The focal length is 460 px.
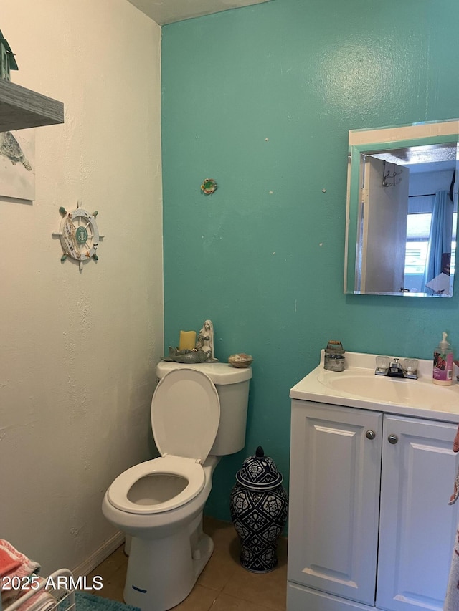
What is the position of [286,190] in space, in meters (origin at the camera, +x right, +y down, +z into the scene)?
(0.25, -0.51, 2.05)

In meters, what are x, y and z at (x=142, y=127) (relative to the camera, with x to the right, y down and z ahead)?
(-0.41, -0.84, 2.17)

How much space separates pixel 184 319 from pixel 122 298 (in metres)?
0.37

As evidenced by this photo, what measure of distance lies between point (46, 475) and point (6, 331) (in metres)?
0.58

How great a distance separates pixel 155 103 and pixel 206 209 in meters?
0.58

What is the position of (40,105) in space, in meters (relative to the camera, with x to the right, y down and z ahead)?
(-0.34, -0.36, 0.82)

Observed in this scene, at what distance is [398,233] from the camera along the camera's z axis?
186 centimetres

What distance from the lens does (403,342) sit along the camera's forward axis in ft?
6.17

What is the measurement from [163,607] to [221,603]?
0.74ft

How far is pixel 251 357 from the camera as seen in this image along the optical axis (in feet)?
6.95

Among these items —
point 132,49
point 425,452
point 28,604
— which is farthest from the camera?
point 132,49

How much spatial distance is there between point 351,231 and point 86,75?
123 centimetres

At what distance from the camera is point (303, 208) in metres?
2.02

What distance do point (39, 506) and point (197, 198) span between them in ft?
4.85

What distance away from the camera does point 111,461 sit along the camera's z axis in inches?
81.2

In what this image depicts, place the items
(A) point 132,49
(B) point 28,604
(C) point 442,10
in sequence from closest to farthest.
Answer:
(B) point 28,604, (C) point 442,10, (A) point 132,49

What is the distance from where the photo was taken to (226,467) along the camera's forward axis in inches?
89.8

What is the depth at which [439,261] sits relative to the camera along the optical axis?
1782 mm

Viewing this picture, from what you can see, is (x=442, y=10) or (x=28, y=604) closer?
(x=28, y=604)

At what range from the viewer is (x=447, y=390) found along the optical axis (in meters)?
1.69

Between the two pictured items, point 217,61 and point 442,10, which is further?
point 217,61

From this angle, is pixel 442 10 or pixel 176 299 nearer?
pixel 442 10

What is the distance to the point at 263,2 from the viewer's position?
2.02 metres
